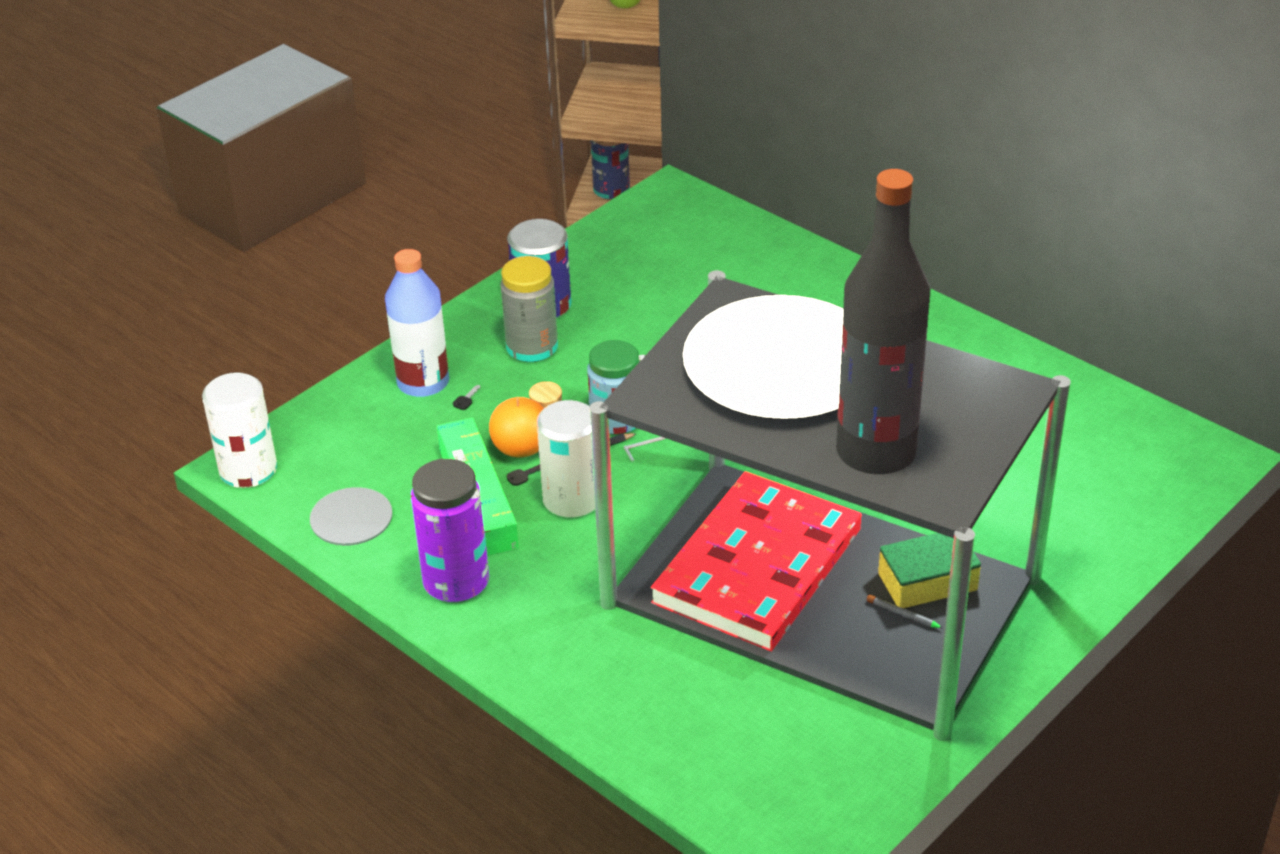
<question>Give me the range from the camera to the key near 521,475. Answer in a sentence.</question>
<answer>That's 2.24 m.</answer>
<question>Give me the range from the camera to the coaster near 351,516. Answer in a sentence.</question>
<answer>That's 2.19 m.</answer>
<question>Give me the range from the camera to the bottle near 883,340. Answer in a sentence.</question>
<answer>That's 1.72 m.</answer>
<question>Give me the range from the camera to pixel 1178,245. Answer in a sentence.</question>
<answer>That's 2.19 m.</answer>
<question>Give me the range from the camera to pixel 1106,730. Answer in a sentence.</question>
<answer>That's 1.85 m.</answer>
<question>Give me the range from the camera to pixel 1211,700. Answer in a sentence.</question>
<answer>That's 2.09 m.</answer>
